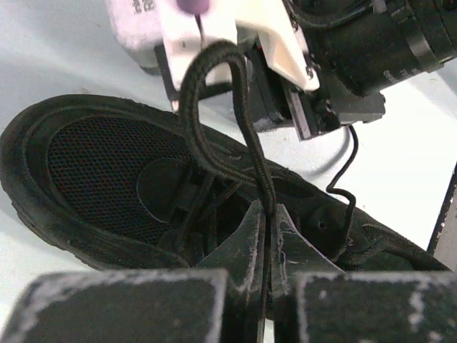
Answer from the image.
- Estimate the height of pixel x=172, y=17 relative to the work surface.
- Approx. 15.1 cm
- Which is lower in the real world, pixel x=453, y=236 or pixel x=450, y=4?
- Pixel x=453, y=236
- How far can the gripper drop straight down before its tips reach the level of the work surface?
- Approx. 9.7 cm
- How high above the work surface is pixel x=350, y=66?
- Approx. 12.5 cm
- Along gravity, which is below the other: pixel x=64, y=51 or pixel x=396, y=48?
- Pixel x=64, y=51
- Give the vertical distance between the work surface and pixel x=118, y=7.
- Approx. 14.4 cm
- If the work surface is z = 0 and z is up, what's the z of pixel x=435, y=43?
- Approx. 15.4 cm
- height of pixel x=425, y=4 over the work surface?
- Approx. 15.9 cm
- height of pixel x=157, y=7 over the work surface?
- Approx. 15.0 cm
